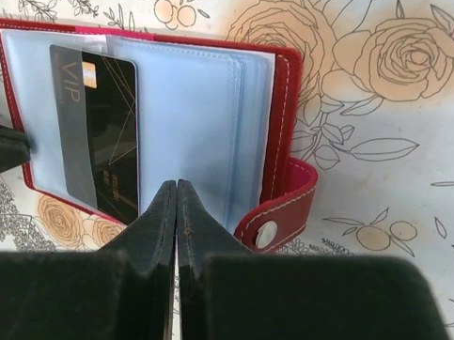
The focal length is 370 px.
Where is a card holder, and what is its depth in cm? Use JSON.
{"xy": [194, 81], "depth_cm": 14.3}
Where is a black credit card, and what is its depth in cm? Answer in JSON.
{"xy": [96, 85], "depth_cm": 16.7}
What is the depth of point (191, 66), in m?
0.141
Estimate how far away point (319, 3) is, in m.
0.119
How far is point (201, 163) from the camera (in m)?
0.155
